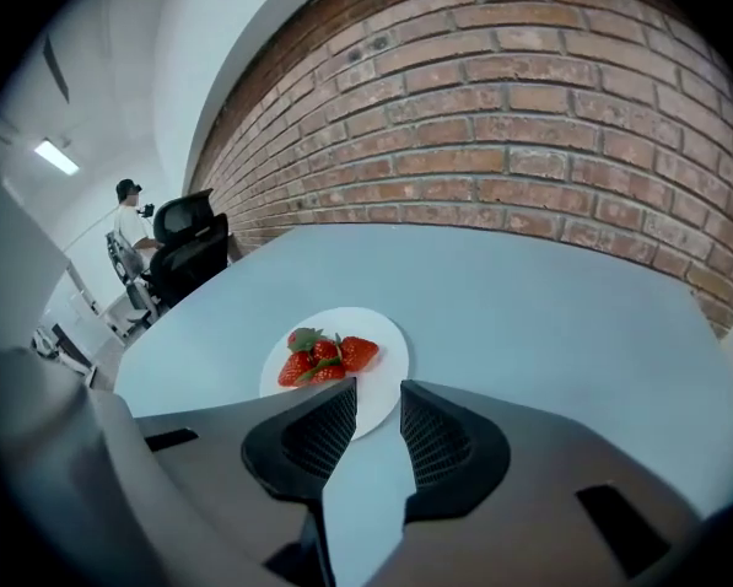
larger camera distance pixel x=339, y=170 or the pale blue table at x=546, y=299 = pixel x=339, y=170
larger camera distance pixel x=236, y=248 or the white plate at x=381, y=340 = pixel x=236, y=248
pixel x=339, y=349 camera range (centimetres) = 17
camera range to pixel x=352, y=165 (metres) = 0.42
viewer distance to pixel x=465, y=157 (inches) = 11
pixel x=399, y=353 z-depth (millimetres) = 164
